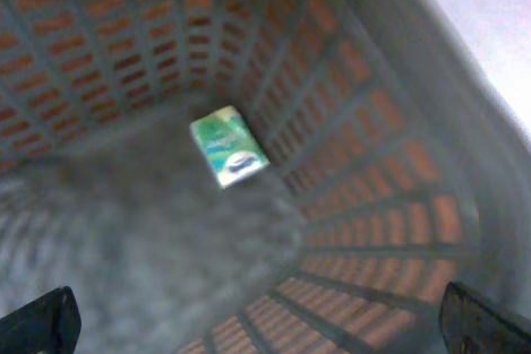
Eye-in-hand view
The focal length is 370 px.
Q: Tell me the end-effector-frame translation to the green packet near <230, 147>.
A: 3.2 centimeters to the left / 7.0 centimeters down / 28.5 centimeters forward
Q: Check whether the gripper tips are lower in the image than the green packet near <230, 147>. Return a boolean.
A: True
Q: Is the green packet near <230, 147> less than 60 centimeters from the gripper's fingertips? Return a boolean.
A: True
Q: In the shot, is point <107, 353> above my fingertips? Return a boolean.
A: False
